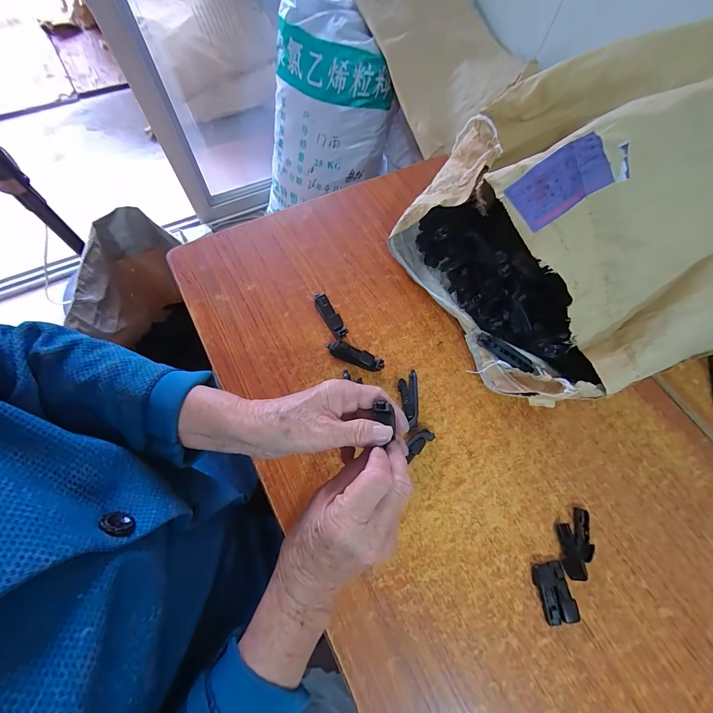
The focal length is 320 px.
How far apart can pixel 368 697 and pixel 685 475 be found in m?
0.42

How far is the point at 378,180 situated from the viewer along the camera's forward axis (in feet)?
1.75

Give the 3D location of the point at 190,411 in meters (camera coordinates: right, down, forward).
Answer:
(-0.136, 0.045, 0.261)

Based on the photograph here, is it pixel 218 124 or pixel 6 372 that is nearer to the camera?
pixel 6 372

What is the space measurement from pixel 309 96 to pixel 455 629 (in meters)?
1.09

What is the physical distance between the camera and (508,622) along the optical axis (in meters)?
0.32

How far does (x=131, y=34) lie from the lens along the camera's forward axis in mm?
704

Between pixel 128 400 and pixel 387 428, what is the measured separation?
0.21 meters

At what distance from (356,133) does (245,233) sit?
61.3cm

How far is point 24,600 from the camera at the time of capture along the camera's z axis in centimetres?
16.2

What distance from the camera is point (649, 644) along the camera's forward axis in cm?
31.4

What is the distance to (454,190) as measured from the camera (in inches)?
15.56

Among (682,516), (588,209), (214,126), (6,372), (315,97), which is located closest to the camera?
(6,372)

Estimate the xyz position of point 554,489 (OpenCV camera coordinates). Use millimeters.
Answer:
(228, 152, 365)

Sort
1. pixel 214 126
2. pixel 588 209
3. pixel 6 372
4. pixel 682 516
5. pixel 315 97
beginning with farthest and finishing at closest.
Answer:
pixel 214 126 → pixel 315 97 → pixel 682 516 → pixel 588 209 → pixel 6 372

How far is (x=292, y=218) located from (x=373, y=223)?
0.13 m

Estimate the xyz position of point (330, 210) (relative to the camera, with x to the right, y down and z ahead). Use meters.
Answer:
(-0.041, -0.230, 0.501)

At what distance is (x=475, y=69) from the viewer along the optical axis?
0.79 meters

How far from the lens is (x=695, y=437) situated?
1.297 feet

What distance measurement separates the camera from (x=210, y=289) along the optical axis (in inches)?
17.30

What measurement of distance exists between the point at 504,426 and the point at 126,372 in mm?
403

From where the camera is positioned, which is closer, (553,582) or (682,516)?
(553,582)
